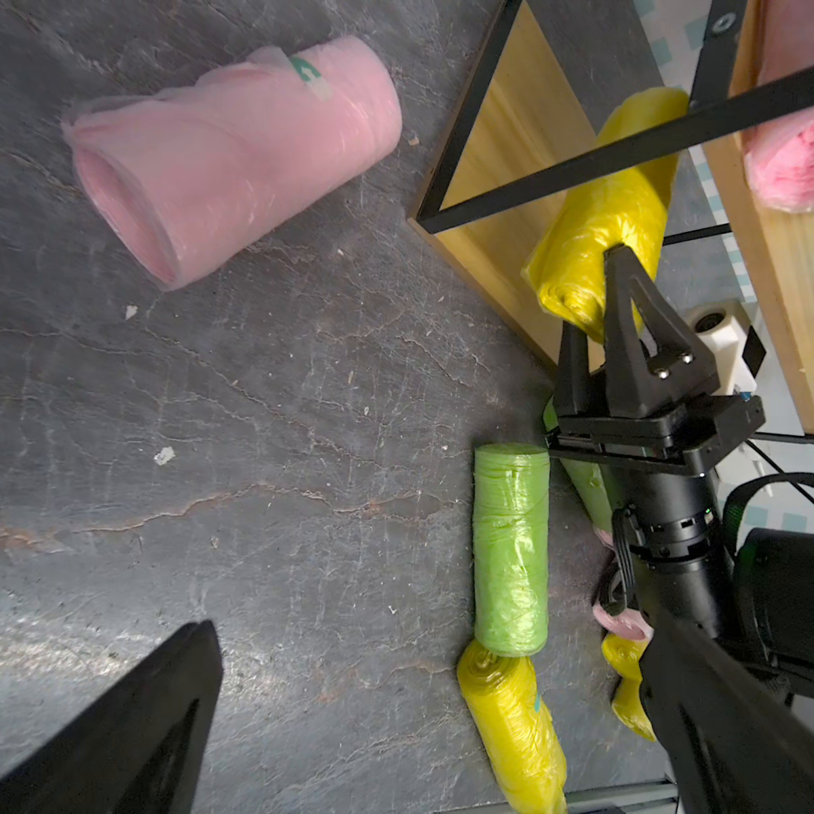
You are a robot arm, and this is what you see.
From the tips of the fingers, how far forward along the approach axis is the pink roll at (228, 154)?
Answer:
Something like 129 millimeters.
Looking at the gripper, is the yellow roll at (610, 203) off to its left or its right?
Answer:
Right.
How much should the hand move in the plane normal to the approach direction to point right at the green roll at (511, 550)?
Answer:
It's 56 millimeters right and 138 millimeters down.
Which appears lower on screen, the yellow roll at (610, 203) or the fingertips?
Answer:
The fingertips are lower in the image.
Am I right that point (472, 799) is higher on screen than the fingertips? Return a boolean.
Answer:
False.
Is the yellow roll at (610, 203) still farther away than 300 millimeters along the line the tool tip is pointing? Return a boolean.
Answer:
False
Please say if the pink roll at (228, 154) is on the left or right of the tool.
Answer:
Pretty sure it's left.
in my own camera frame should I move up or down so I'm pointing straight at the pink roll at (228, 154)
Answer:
I'd say up.
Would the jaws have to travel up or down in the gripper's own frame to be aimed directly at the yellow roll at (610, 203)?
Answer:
It's up.
